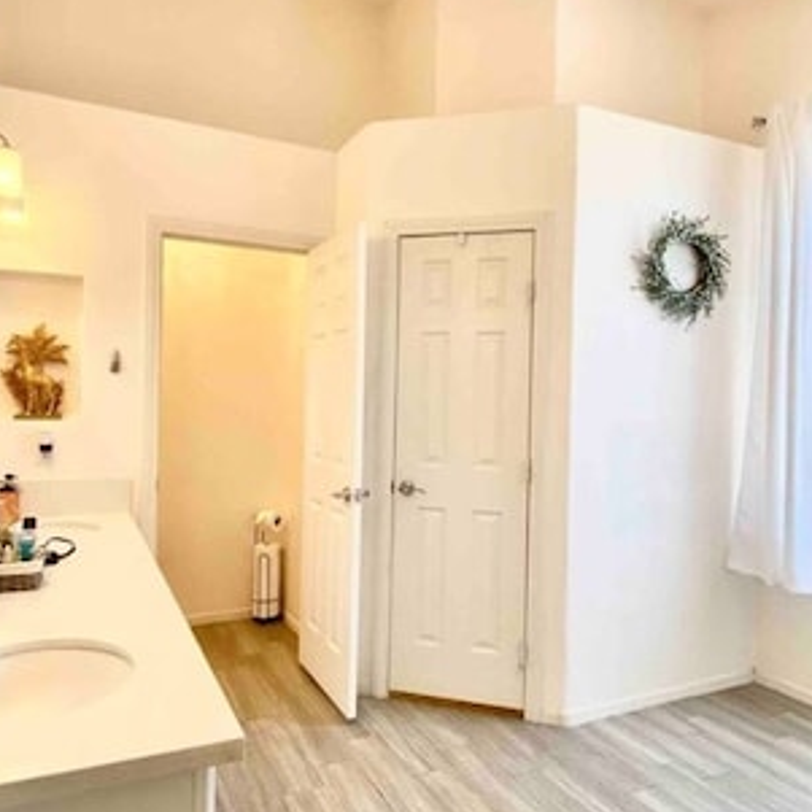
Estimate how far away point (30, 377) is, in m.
3.018
